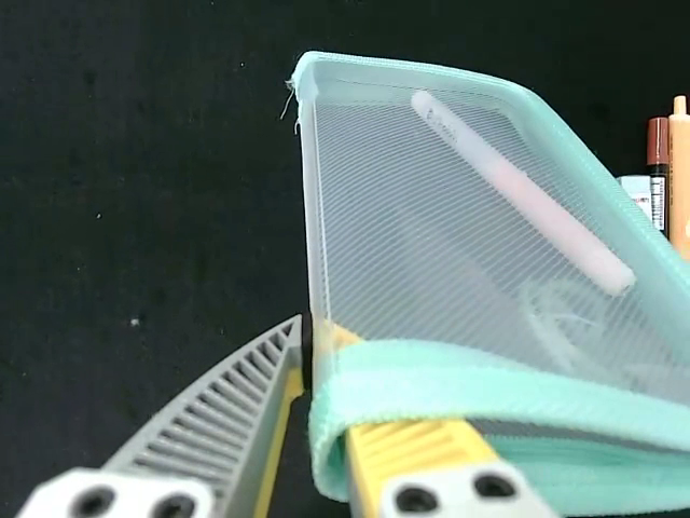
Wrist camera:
Input: Give me the range from the camera to point (578, 474).
Output: 4.5 inches
Input: Which has the lower depth value, point (164, 283) or the pale pen @ (516, 195)?
Output: The pale pen @ (516, 195)
Input: Is it point (235, 151) or point (205, 437) that's closer to the camera?
Output: Point (205, 437)
Input: How far does point (115, 176) lie from the point of view of this shot?
Output: 10.3 inches
Input: Which is the more distant of point (464, 51) and point (564, 348)?
Output: Point (464, 51)
Input: Checking: how far is the pale pen @ (516, 195) from point (164, 283)?
Output: 7.1 inches
